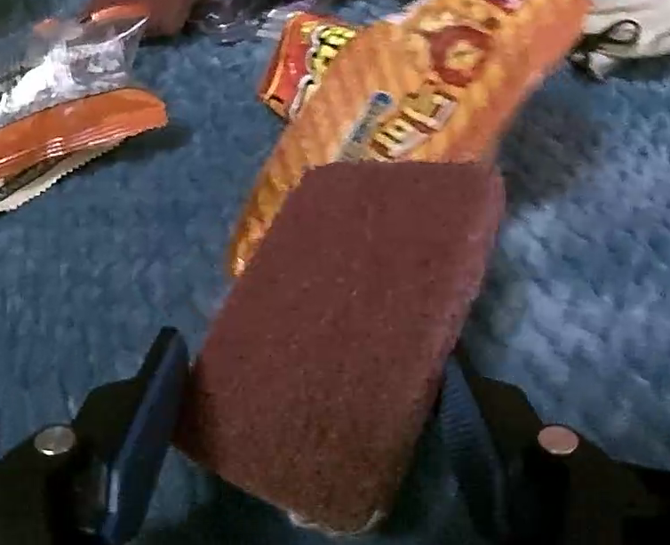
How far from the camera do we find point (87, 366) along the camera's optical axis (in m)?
0.151

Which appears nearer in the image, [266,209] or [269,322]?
[269,322]

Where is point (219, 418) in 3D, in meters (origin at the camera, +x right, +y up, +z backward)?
(-0.023, -0.031, -0.109)

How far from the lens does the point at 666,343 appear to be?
13.6 centimetres

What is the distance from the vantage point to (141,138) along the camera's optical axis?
22.0cm

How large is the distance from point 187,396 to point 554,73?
20.3 cm

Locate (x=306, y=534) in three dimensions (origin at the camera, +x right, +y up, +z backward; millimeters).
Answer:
(-6, -62, -118)

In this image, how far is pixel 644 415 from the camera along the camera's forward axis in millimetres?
124

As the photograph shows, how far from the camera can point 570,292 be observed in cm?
15.1

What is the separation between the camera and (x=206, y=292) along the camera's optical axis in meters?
0.165

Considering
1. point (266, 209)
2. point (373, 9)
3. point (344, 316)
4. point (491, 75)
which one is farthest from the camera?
point (373, 9)

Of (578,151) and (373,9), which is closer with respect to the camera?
(578,151)

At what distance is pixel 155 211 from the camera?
19.1cm

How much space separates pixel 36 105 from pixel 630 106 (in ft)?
0.813

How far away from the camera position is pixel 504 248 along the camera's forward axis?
164mm

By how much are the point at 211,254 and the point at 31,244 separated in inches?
2.98

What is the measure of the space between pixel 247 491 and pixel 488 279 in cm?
9.4

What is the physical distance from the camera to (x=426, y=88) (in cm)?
15.5

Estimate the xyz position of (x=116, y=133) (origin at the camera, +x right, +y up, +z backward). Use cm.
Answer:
(-8.7, 5.4, -20.0)

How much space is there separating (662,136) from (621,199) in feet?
0.154

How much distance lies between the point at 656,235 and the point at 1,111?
0.257m

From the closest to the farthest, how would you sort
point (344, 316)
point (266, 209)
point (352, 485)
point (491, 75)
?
point (352, 485) → point (344, 316) → point (491, 75) → point (266, 209)

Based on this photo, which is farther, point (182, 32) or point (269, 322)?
point (182, 32)
